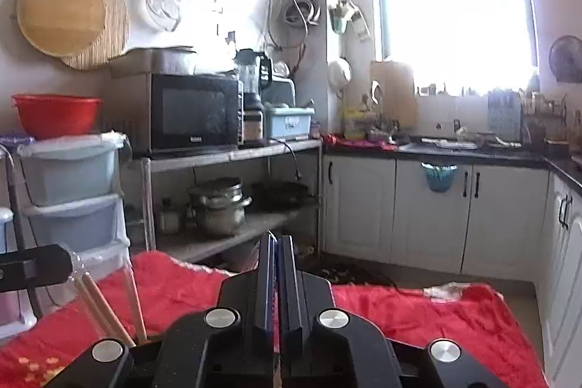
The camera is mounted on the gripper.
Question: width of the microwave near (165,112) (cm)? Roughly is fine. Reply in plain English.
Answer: The estimated width of the microwave near (165,112) is 26cm.

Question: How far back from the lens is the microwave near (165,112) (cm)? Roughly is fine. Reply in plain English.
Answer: The microwave near (165,112) lies at roughly 112cm from the camera.

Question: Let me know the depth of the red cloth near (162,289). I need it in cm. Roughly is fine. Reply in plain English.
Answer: Along the camera's viewing axis, the red cloth near (162,289) is 66cm out.

